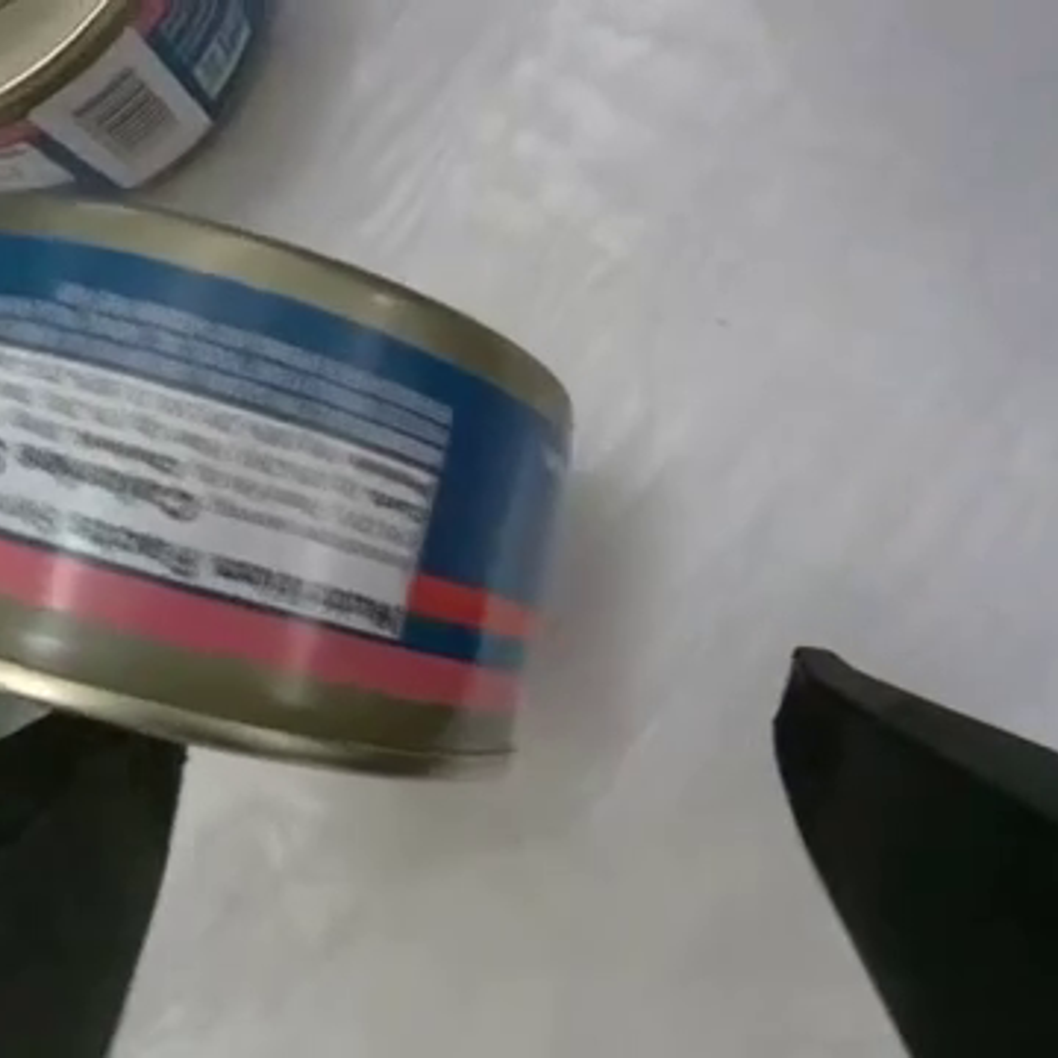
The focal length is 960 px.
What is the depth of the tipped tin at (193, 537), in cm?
8.0
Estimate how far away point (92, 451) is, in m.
0.08
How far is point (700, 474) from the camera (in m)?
0.15
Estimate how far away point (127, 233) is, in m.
0.08
